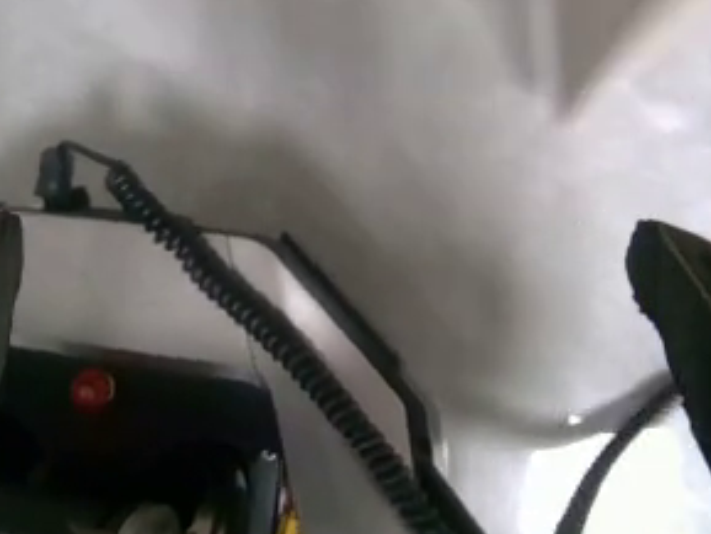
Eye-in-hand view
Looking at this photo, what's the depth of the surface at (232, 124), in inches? About 29.5 inches.
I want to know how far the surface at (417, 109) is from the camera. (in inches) About 28.5 inches.
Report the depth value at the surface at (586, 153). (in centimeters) About 71.1 centimeters.
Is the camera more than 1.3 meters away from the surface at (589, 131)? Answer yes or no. No.
